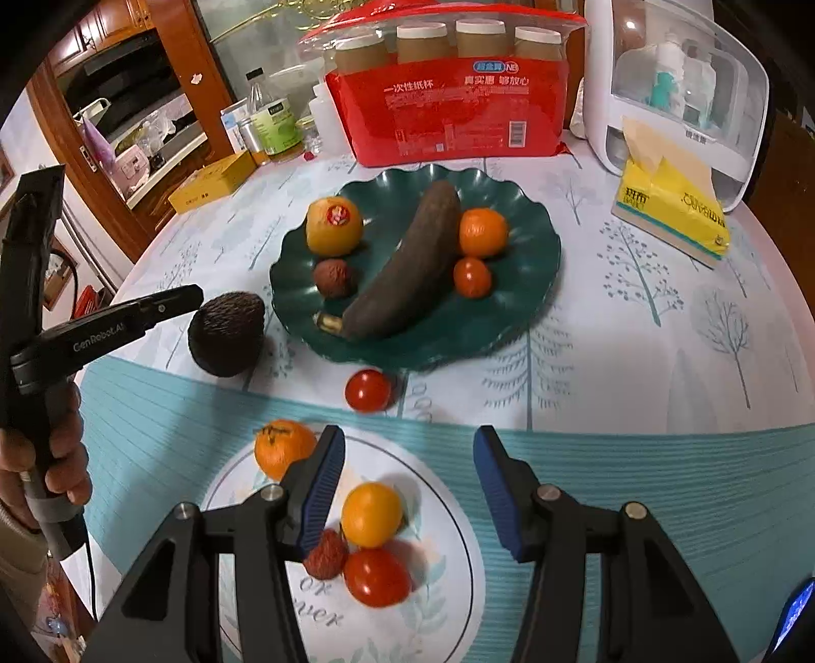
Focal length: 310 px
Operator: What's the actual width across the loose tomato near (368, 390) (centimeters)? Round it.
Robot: 3 centimeters
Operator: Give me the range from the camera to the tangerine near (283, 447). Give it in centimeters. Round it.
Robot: 16 centimeters
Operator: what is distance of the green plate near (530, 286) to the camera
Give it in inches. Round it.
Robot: 8 inches
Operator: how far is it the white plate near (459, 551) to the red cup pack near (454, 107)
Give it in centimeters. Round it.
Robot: 41 centimeters
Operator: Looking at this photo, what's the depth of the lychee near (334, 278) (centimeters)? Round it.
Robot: 22 centimeters
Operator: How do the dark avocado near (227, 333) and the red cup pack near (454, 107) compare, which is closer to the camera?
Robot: the dark avocado
